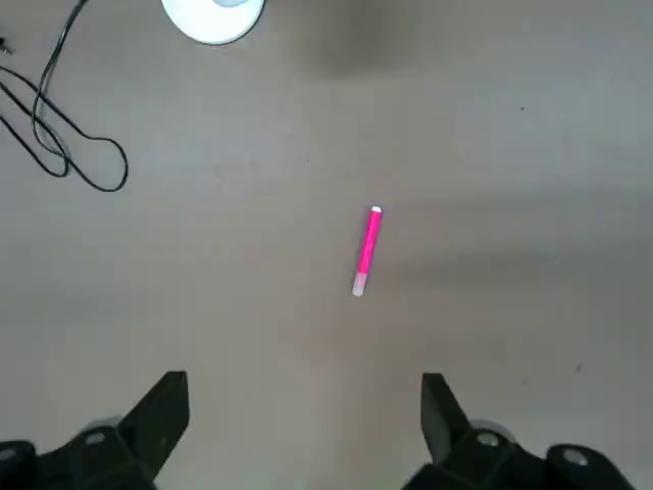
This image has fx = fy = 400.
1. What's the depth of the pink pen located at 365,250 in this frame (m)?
about 0.56 m
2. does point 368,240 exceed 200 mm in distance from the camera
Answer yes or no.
yes
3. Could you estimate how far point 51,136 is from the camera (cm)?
about 56 cm
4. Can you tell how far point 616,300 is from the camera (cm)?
about 58 cm
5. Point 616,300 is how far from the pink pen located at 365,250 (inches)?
about 15 in
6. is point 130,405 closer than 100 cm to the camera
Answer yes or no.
yes
